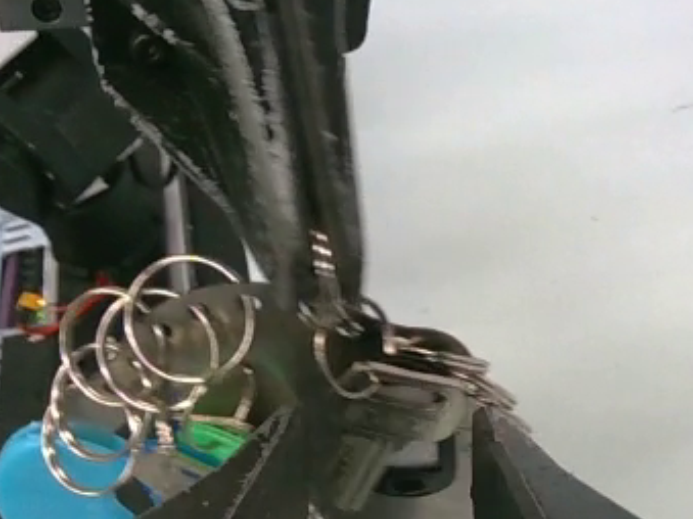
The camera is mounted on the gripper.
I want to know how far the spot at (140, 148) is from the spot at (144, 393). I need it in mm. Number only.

351

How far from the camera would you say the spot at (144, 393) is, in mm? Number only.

147

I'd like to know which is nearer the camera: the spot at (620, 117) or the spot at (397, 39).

spot at (620, 117)

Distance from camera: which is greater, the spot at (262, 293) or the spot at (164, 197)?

spot at (164, 197)

